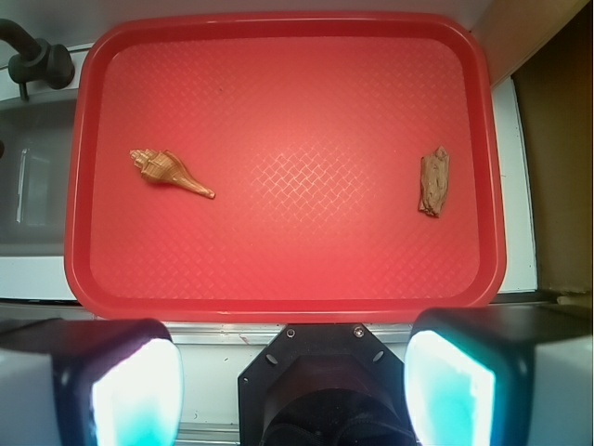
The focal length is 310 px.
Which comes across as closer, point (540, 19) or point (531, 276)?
point (540, 19)

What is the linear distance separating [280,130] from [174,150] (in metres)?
0.112

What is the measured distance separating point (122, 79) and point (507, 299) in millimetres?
475

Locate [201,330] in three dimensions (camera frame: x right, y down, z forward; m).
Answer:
(-0.081, 0.103, 0.305)

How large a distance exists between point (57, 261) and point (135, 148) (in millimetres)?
151

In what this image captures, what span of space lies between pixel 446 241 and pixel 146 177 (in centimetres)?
30.6

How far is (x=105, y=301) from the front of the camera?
29.5 cm

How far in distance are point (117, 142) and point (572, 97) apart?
0.447 metres

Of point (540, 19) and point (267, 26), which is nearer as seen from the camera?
point (540, 19)

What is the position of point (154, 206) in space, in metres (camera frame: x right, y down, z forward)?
(-0.129, -0.021, 0.307)

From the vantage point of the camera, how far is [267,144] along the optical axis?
0.314 metres

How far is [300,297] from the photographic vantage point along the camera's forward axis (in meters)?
0.301

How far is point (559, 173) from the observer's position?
10.94 inches

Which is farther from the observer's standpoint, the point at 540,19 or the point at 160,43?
the point at 160,43

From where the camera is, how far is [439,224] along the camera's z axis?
306 millimetres

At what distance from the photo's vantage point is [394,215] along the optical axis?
1.007ft

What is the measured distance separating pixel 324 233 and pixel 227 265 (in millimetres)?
101

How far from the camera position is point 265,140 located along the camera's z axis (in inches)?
12.36

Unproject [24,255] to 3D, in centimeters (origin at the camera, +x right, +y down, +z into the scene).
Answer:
(-28.9, 3.1, 32.2)

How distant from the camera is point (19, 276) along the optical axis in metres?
0.320

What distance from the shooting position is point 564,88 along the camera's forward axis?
10.14 inches
